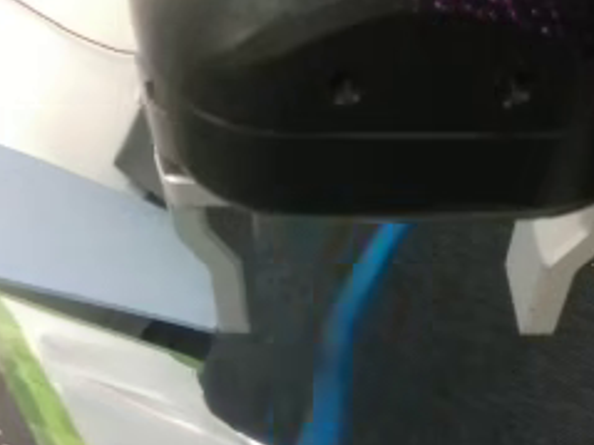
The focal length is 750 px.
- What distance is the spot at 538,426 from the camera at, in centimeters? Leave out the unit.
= 72.7
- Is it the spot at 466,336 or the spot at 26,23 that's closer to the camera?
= spot at 466,336
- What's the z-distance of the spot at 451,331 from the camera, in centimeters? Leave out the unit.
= 81.6
